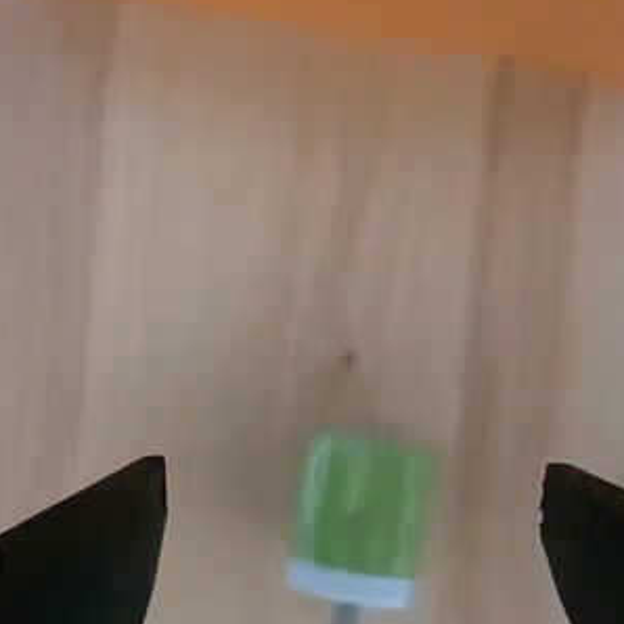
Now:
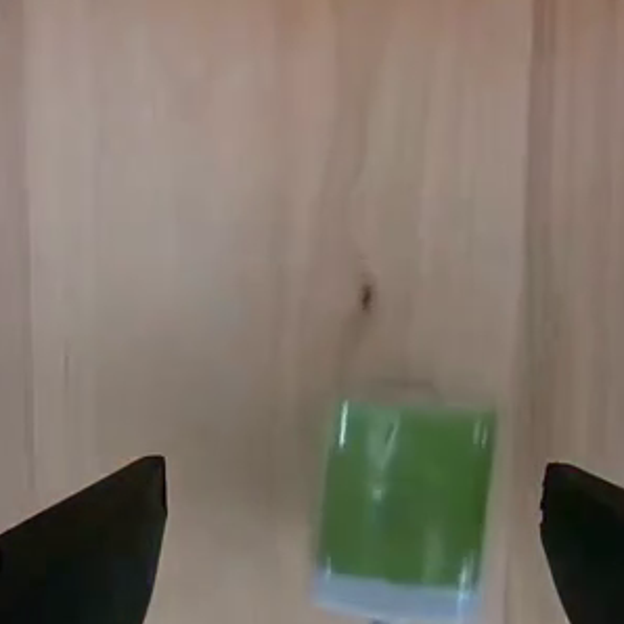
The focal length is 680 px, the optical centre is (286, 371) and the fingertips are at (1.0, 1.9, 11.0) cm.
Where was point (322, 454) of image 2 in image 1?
[307, 475]
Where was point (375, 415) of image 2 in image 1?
[351, 447]
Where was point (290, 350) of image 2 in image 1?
[283, 396]
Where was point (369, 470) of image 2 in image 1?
[344, 487]
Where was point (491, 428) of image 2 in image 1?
[432, 464]
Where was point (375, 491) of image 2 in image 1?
[348, 503]
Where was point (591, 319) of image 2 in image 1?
[516, 389]
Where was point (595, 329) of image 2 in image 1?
[519, 397]
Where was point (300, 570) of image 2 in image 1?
[280, 565]
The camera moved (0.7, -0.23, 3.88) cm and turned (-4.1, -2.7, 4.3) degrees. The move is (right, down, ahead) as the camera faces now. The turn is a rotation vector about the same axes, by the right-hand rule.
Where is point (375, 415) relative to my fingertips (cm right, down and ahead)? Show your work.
Match in image 1: (351, 447)
Lens distortion: small
Corrected for the turn = (351, 447) rotated by (4.1, 2.7, -4.3) degrees = (387, 392)
Parallax in y = 392 - 415 = -23 px
Pixels from centre = 392 - 371 = 21 px
Depth = (focal length * move down - pixels from centre * move ahead) / parallax = (680 * (-0.23) - 21 * 3.88) / (-23) = (-156.4 - 81.48) / (-23) = -237.88 / (-23) = 10.3 cm
Right of the camera = (x - centre x) * depth / focal length = (375 - 286) * 10.3 / 680 = 1.3 cm
Down from the camera = (y - centre y) * depth / focal length = (415 - 371) * 10.3 / 680 = 0.7 cm
From the fingertips = (right, down, depth) - fingertips = (1.3, 0.7, 10.3) - (1.0, 1.9, 11.0) = (0.3, -1.2, -0.7) cm
Would the fingertips close on that exact spot? maybe
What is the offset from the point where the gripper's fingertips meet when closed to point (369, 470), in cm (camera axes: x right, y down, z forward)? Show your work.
Match in image 1: (344, 487)
Lens distortion: small
Corrected for the turn = (344, 487) rotated by (4.1, 2.7, -4.3) degrees = (382, 432)
Parallax in y = 432 - 470 = -38 px
Pixels from centre = 432 - 371 = 61 px
Depth = (focal length * move down - pixels from centre * move ahead) / parallax = (680 * (-0.23) - 61 * 3.88) / (-38) = (-156.4 - 236.68) / (-38) = -393.08 / (-38) = 10.3 cm
Right of the camera = (x - centre x) * depth / focal length = (369 - 286) * 10.3 / 680 = 1.3 cm
Down from the camera = (y - centre y) * depth / focal length = (470 - 371) * 10.3 / 680 = 1.5 cm
From the fingertips = (right, down, depth) - fingertips = (1.3, 1.5, 10.3) - (1.0, 1.9, 11.0) = (0.3, -0.4, -0.7) cm
Would the fingertips close on that exact spot? yes
